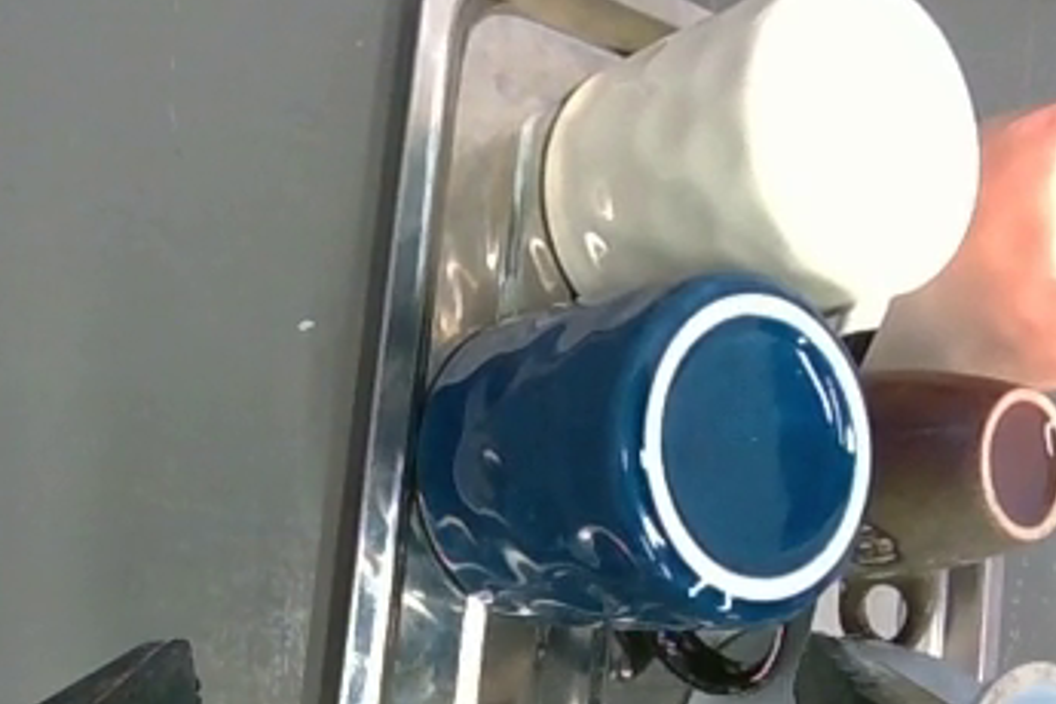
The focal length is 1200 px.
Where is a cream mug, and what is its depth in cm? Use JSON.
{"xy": [775, 133], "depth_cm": 28.0}
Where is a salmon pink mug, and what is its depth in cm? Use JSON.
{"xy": [1051, 240], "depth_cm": 33.0}
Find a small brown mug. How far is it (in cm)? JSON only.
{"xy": [974, 469], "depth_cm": 31.0}
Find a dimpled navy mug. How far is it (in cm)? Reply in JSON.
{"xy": [668, 469], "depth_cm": 25.8}
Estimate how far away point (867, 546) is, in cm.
33.7
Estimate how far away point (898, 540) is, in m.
0.329
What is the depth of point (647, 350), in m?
0.258
